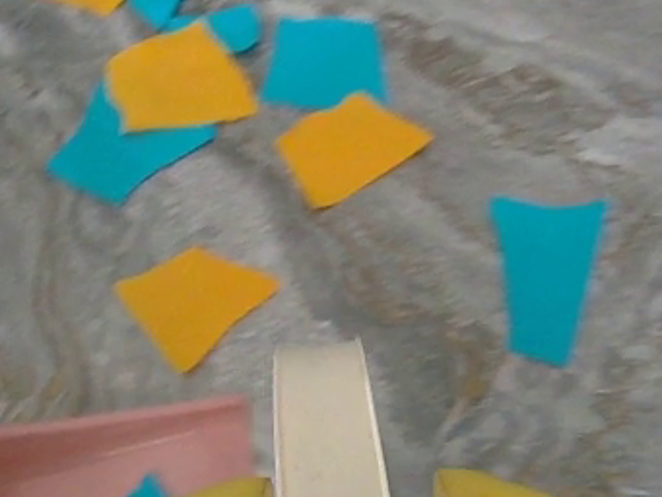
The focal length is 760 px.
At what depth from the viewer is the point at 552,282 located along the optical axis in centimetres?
29.1

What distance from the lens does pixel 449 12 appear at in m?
0.364

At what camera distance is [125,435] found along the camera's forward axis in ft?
0.914

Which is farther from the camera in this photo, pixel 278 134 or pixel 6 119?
pixel 6 119

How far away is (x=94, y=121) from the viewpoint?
13.97 inches

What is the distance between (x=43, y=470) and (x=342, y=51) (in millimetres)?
221

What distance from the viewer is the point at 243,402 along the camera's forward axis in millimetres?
281

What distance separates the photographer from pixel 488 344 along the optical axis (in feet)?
0.925

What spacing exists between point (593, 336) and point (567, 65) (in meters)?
0.132

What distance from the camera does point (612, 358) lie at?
0.899ft

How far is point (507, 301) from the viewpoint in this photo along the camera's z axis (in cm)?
28.9

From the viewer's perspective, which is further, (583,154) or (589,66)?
(589,66)

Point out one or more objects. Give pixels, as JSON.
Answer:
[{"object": "cream brush", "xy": [332, 457]}]

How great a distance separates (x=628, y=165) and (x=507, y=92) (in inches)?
2.45

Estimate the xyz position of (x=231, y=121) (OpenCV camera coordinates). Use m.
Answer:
(-0.045, -0.058, 0.347)

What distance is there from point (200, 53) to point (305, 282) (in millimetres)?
137

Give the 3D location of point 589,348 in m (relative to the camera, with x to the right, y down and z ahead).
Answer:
(0.094, 0.036, 0.277)

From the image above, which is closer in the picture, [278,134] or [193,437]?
[193,437]
